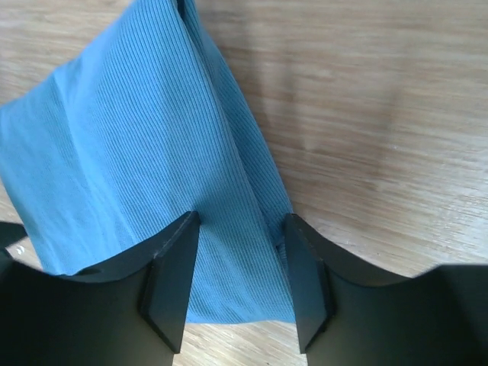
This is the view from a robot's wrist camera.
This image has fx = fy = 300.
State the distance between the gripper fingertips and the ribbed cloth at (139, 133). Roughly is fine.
6 centimetres

